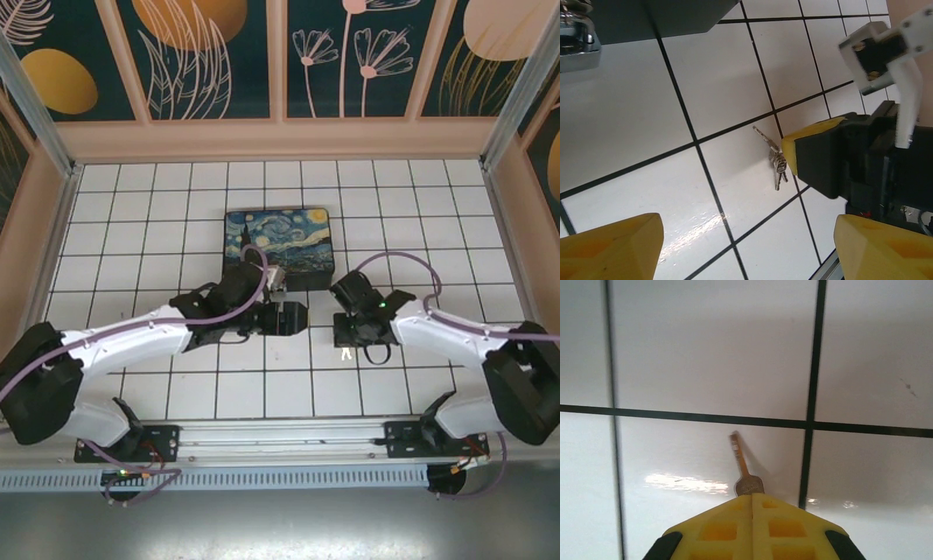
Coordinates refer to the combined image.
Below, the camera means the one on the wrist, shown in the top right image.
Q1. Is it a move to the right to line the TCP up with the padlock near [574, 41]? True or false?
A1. false

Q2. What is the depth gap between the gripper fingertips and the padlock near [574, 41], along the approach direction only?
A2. 0.067 m

